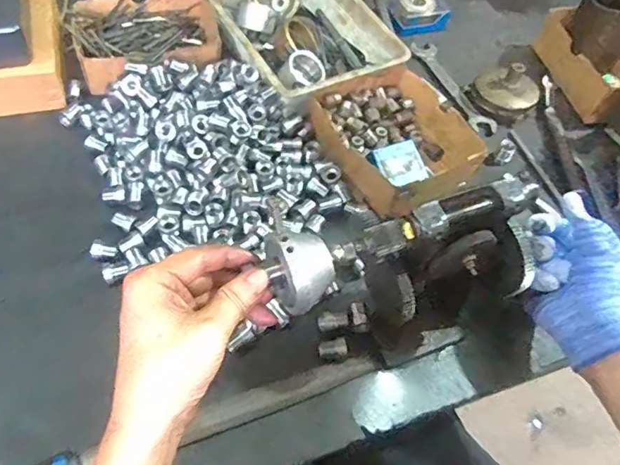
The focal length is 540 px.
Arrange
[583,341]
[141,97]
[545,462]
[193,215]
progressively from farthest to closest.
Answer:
[545,462], [141,97], [193,215], [583,341]

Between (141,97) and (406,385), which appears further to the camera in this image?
(141,97)

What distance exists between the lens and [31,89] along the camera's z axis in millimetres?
570

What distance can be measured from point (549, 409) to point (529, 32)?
72.6 cm

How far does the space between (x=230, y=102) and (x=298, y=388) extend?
0.316 meters

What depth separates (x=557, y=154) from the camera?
67.4 cm

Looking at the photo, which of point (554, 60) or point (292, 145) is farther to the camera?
point (554, 60)

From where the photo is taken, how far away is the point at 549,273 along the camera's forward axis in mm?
485

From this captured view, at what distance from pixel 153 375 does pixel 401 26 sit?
0.639 meters

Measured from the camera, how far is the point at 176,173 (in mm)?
557

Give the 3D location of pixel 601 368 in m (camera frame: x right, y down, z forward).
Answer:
(0.229, 0.109, 0.455)

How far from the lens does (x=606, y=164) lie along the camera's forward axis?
0.675m

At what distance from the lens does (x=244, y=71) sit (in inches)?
25.24

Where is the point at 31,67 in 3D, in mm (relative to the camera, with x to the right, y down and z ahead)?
(-308, -182, 561)

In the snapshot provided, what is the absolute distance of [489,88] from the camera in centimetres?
68.9

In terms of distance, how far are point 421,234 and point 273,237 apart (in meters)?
0.199

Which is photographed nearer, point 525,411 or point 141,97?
point 141,97

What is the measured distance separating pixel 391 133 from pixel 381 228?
12.03 inches

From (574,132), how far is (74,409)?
25.18 inches

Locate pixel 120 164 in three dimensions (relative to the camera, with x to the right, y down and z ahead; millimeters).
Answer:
(-203, -72, 552)

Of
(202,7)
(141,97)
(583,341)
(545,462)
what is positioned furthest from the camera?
(545,462)

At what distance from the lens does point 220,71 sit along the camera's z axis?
63.9 cm

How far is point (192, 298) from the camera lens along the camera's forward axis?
12.98 inches
